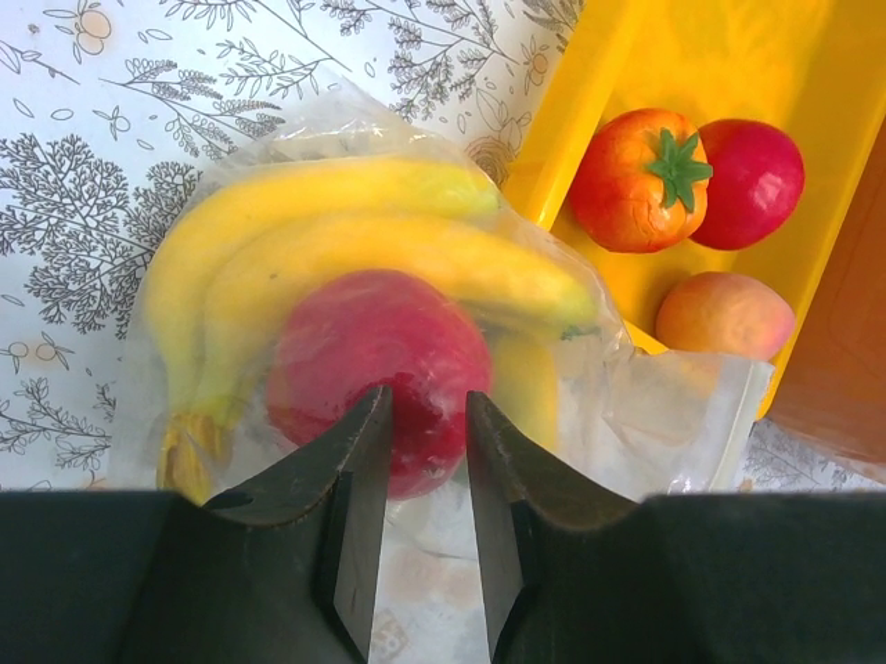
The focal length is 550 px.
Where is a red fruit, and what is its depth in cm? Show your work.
Location: (748, 181)
Endpoints: (744, 247), (756, 122)
Apparent size = √((756 − 744)² + (247 − 122)²) = 126 px
Actual size ≈ 7.6 cm
Depth = focal length × actual size ÷ apparent size = 550 × 7.6 ÷ 126 = 33.2 cm
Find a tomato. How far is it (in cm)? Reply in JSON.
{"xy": [640, 181], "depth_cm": 27.6}
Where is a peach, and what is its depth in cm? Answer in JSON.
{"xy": [727, 316], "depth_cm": 33.2}
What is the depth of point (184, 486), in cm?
18.3
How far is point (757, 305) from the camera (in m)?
0.33
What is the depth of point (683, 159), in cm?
28.1
